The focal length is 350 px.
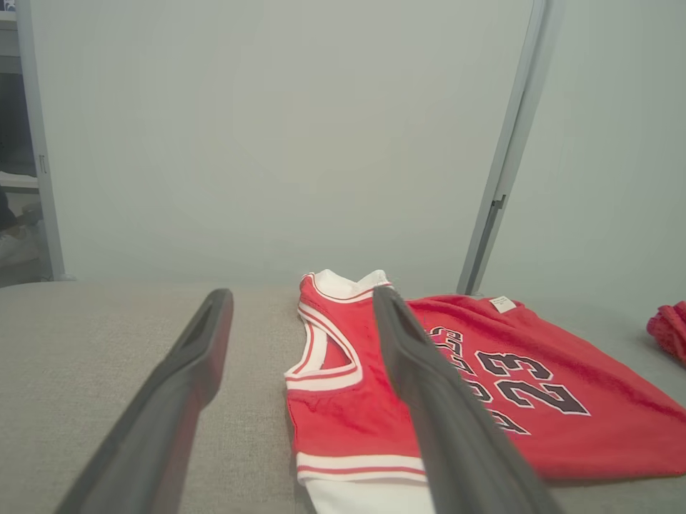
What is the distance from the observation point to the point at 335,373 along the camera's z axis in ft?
0.996

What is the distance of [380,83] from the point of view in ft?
2.406

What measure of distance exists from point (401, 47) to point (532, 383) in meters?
0.652

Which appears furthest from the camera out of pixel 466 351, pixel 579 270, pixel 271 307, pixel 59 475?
pixel 579 270

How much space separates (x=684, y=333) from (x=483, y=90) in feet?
1.861

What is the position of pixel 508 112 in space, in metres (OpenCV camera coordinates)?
(0.358, -0.315, 0.807)

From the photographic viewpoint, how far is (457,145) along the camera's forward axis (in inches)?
31.89

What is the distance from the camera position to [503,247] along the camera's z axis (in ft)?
3.034

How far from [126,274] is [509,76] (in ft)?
3.103

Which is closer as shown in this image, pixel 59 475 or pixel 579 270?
pixel 59 475

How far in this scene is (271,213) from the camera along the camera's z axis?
2.538ft

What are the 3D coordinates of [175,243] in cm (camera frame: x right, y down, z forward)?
(-37.4, -3.0, 75.4)

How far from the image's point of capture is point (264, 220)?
77.5cm

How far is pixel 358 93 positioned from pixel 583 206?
2.069 ft

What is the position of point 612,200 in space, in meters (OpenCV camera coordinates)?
(0.668, -0.139, 0.926)

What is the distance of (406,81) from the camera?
743 mm

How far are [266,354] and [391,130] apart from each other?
586 mm

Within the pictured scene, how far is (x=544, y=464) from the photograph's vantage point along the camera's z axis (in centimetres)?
25.8

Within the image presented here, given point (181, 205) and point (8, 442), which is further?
point (181, 205)

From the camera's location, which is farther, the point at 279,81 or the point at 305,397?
the point at 279,81

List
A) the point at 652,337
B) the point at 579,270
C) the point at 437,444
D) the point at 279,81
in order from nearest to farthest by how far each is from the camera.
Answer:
the point at 437,444 < the point at 652,337 < the point at 279,81 < the point at 579,270

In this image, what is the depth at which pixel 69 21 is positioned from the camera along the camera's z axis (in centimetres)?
58.2

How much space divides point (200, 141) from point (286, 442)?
2.063 ft
